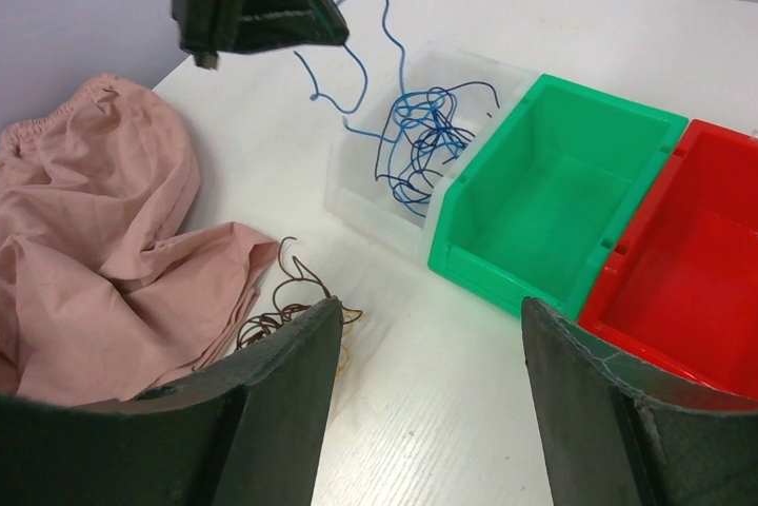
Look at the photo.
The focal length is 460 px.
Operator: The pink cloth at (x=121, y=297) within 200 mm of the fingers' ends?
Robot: No
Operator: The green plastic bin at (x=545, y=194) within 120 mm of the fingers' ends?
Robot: No
